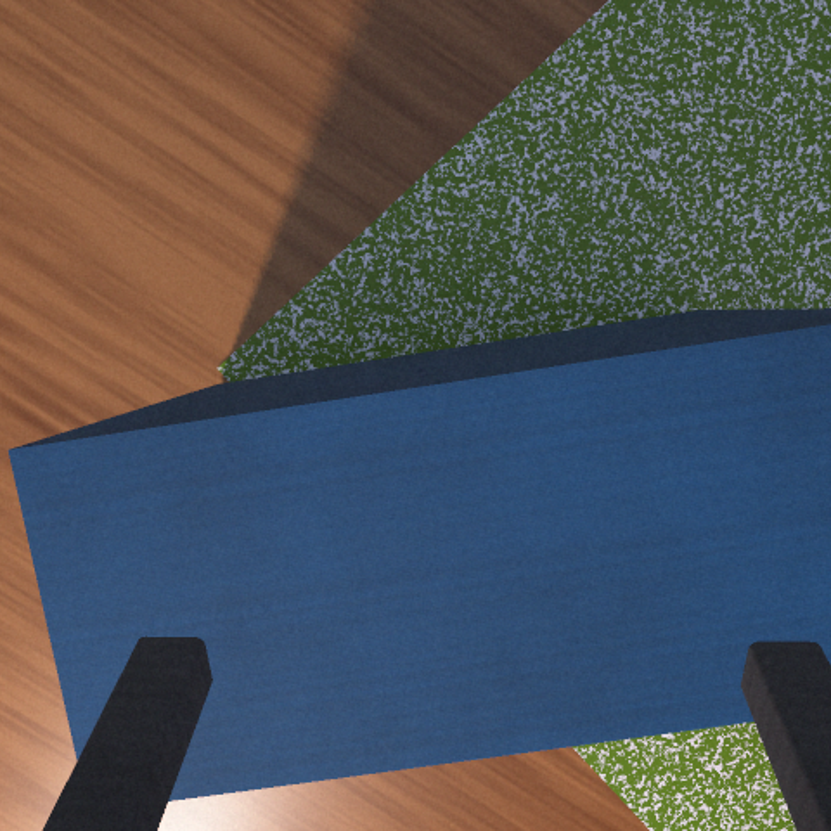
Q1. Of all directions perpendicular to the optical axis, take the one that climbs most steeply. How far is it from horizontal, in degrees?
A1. 8°

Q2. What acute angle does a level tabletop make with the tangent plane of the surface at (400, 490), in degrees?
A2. 0°

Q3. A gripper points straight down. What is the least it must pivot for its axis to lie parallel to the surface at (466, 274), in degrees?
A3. 90°

